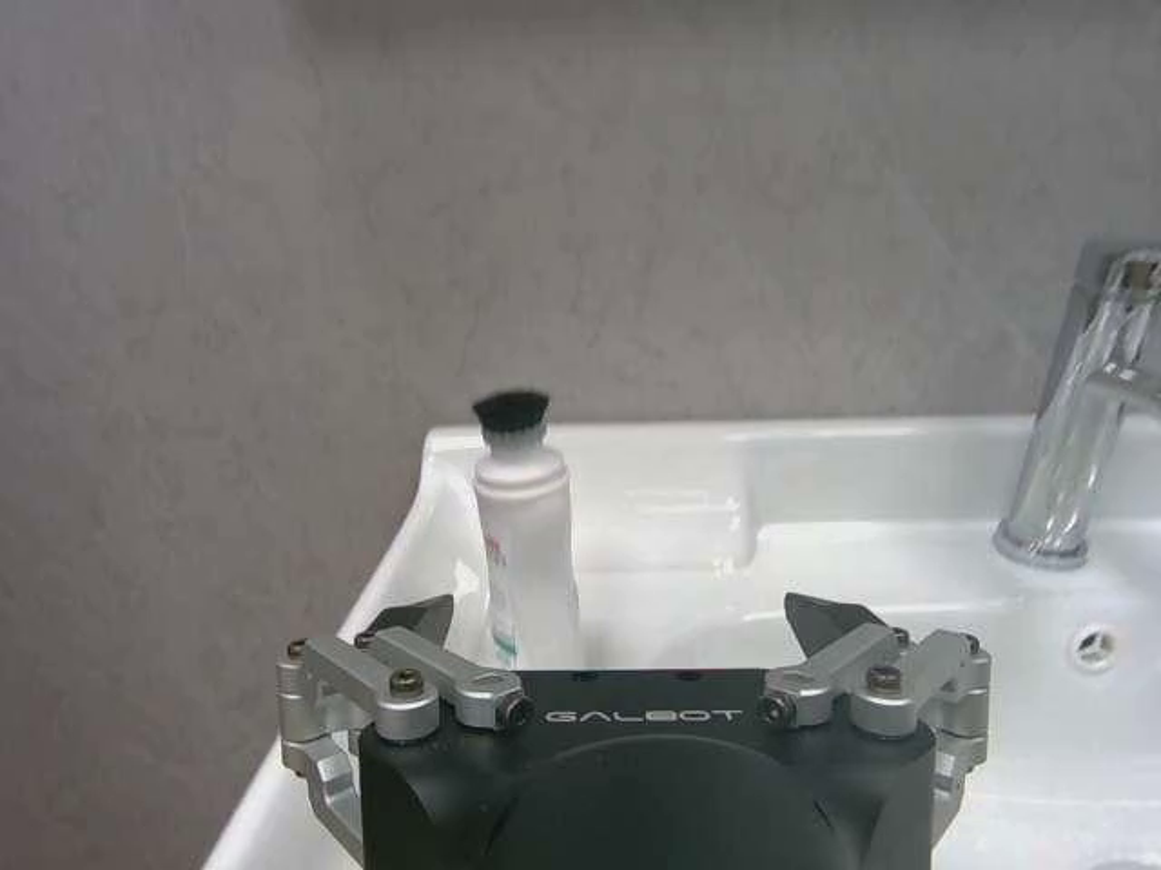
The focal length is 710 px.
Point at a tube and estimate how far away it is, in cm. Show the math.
Pixel: (525, 542)
Opposite edges: (483, 532), (572, 526)
Size in the image = √((572 - 483)² + (532 - 526)²) = 89 px
Actual size ≈ 3.6 cm
Depth = focal length · actual size / size in the image = 710 · 3.6 / 89 = 28.7 cm
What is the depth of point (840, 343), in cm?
46.0
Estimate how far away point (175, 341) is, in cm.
47.1
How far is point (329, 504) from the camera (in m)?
0.51
